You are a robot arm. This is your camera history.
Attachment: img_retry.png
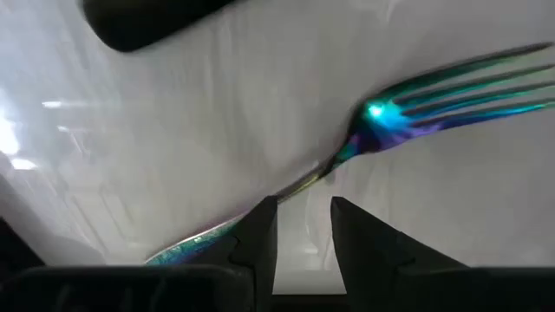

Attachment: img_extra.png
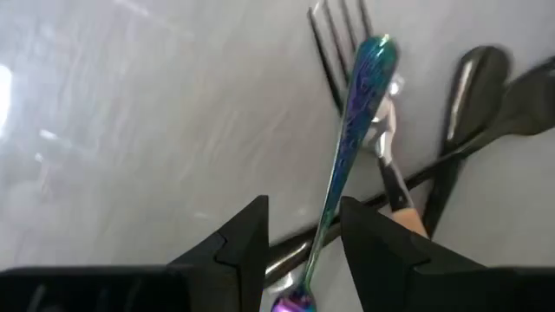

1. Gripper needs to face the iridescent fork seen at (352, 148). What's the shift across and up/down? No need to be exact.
Shift 2 cm to the right and 2 cm up.
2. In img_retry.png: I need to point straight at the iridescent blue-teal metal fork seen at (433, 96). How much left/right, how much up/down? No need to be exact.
It needs 4 cm to the right and 4 cm up.
